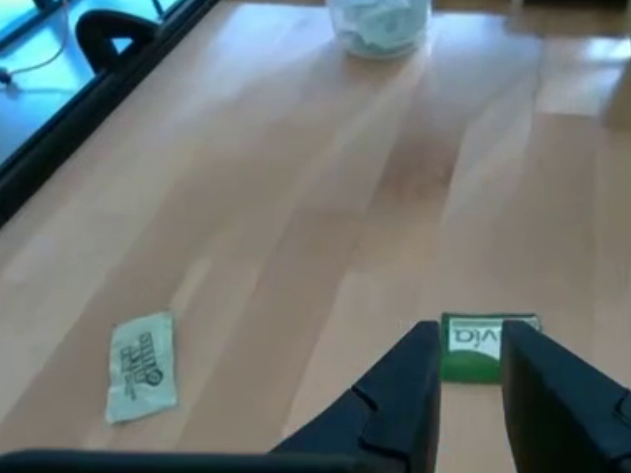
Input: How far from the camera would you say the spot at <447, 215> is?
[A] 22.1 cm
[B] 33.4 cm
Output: B
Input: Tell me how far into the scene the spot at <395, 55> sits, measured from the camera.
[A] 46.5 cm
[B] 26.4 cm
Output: A
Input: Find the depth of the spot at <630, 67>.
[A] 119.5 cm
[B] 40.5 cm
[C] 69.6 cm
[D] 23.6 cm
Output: B
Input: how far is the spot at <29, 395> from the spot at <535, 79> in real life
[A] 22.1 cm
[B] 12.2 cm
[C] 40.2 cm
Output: C
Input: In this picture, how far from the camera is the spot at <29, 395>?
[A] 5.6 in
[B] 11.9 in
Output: B
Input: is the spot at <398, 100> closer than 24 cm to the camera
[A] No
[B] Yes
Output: A
